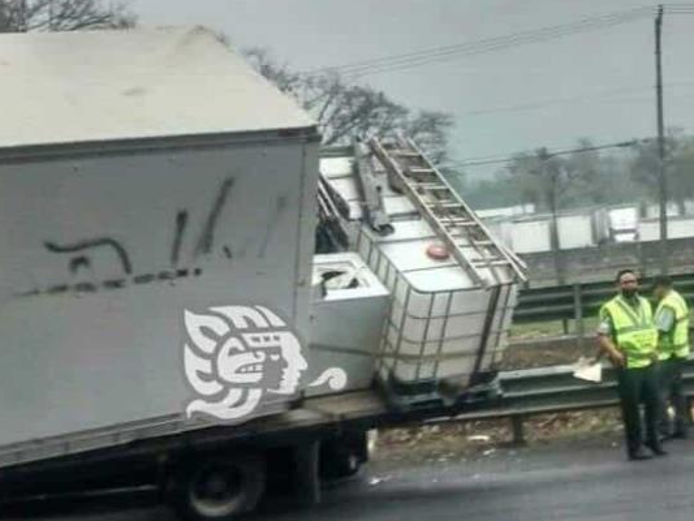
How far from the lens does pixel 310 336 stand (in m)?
9.99

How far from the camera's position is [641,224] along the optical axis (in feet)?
64.6

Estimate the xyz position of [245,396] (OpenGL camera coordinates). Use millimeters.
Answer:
(-518, -694, -8041)

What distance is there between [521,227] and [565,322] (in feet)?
4.29

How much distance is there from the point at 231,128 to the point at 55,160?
1.21m

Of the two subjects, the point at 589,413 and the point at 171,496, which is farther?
the point at 589,413

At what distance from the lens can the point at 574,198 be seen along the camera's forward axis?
59.7 ft

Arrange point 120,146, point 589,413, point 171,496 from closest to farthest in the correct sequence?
point 120,146
point 171,496
point 589,413

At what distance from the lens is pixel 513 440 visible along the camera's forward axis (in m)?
13.7

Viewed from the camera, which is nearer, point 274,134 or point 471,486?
point 274,134

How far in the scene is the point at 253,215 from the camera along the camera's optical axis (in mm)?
8360

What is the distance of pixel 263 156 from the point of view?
26.7ft

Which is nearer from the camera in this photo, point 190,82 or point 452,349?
point 190,82

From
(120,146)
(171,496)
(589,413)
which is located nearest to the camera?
(120,146)

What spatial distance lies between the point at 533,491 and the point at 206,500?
2.23 meters

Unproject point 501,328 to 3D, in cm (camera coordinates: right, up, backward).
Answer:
(108, -48, -1101)

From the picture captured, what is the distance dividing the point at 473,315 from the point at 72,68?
4298 mm

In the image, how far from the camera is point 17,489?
8240mm

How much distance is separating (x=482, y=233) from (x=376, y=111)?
1.73 m

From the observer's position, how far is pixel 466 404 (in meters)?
11.1

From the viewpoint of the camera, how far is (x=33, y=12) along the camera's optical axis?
8158 mm

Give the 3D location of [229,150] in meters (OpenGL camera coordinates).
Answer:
(-0.59, 0.55, -7.95)

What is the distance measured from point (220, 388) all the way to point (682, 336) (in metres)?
6.52
